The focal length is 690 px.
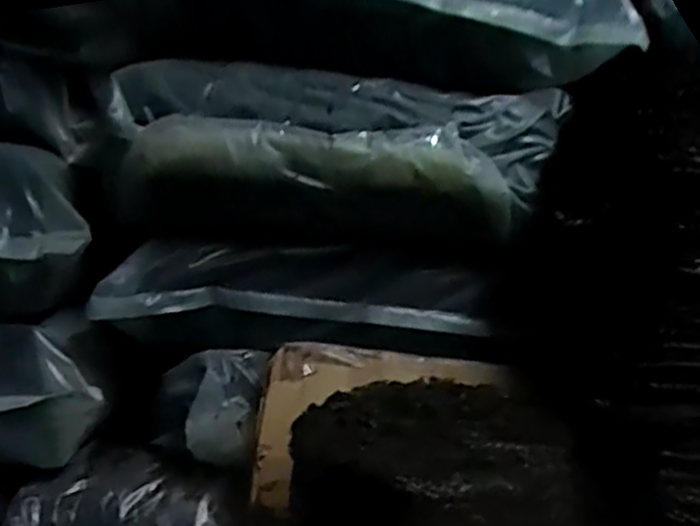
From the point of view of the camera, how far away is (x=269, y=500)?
0.855 meters

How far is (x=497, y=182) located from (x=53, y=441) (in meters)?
0.636

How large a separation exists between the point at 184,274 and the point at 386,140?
30.1 centimetres

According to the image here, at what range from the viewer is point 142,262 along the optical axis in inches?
33.69

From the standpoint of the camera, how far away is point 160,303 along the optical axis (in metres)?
0.859

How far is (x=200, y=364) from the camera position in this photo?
0.886 meters

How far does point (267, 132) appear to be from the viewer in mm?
769

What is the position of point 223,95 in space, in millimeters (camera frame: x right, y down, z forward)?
(-155, -205, 852)

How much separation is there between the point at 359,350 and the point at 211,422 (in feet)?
0.685

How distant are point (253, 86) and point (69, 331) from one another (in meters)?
0.381

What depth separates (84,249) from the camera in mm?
782

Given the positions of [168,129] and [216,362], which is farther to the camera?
[216,362]

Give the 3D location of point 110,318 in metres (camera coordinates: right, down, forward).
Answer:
(-0.292, 0.068, 0.848)

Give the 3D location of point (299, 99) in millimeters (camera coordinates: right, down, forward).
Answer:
(-58, -188, 800)

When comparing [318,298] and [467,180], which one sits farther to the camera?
[318,298]

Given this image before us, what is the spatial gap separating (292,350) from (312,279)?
0.324ft

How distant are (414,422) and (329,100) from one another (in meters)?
0.400

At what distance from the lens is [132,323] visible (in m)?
0.865

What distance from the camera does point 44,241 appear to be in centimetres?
78.4

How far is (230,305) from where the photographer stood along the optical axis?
2.893 feet
